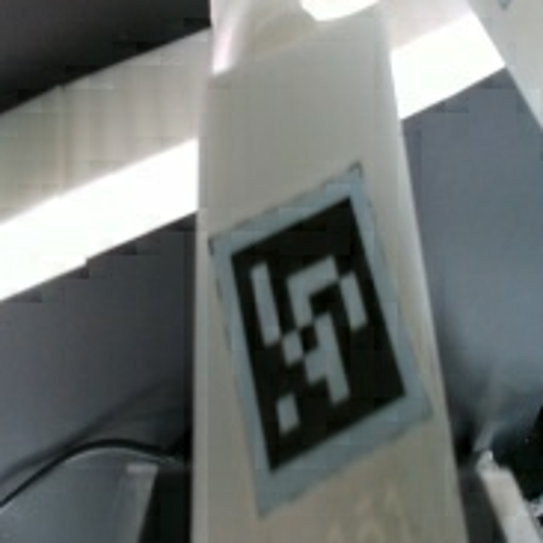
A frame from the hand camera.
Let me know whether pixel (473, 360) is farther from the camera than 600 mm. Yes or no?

no

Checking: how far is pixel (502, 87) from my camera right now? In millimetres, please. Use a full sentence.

The camera depth at pixel (502, 87) is 231 mm.

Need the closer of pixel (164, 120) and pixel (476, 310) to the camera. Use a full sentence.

Between pixel (164, 120) and pixel (476, 310), the one more in the foreground is pixel (164, 120).

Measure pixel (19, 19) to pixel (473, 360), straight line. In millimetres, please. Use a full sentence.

The distance from pixel (19, 19) to pixel (473, 360) is 339 mm.

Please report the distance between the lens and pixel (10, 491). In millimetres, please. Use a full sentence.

The camera is separated from pixel (10, 491) by 284 mm.

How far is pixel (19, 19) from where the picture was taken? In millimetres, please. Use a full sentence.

From the viewpoint of this photo, pixel (19, 19) is 153 mm away.

